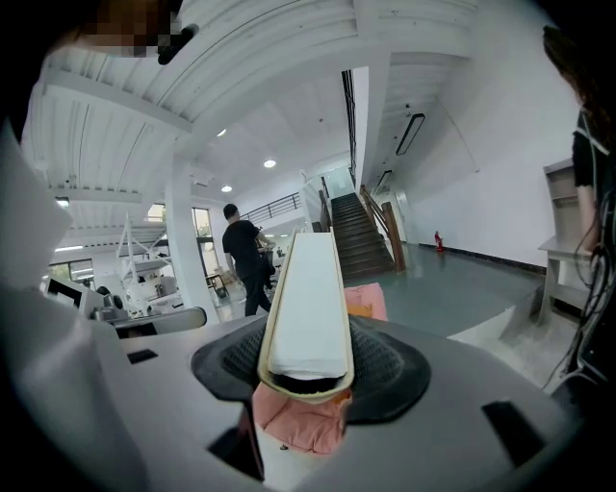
### please estimate depth for the surface at column 318, row 170
1. 4.94 m 2. 7.22 m
2

### From the camera, how far is the dark staircase at column 360, row 231?
1. 3.94 m 2. 8.35 m 3. 0.88 m 4. 1.86 m
1

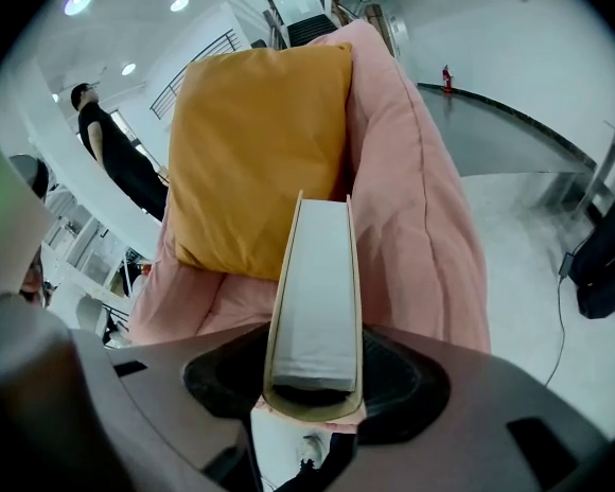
### please estimate depth for the surface at column 346, row 110
1. 0.50 m 2. 0.23 m 3. 2.34 m 4. 1.08 m
2

### From the camera, how far is the surface at column 223, row 293?
1. 0.87 m 2. 1.30 m 3. 0.58 m 4. 0.39 m
4

